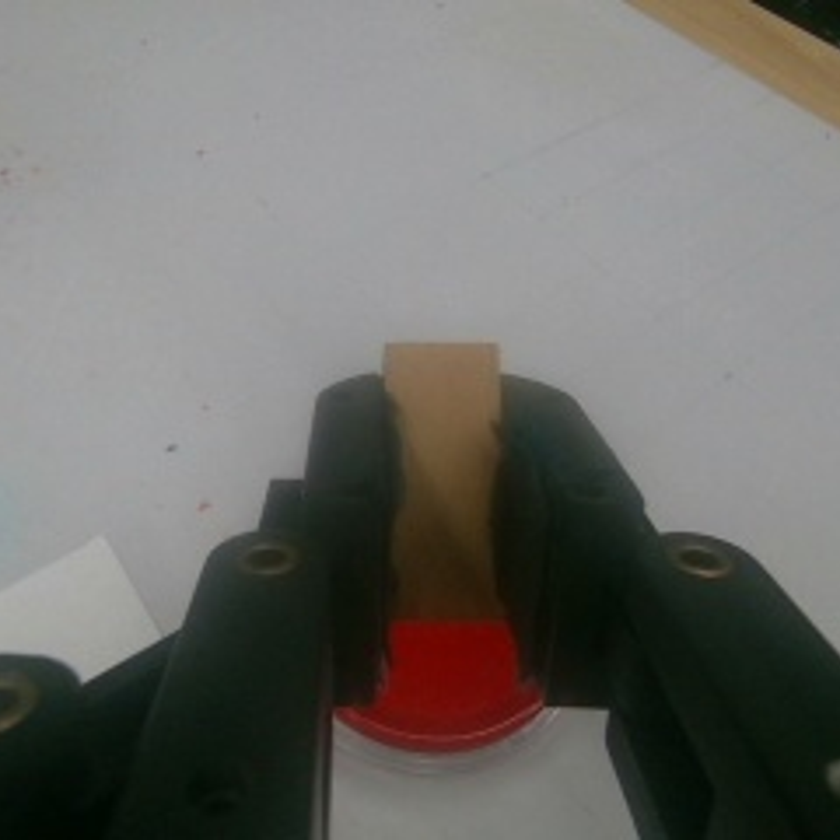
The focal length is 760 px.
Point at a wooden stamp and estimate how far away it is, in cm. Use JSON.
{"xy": [442, 460], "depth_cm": 10.0}
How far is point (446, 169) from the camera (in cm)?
29.8
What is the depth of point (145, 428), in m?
0.225
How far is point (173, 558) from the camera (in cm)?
20.3
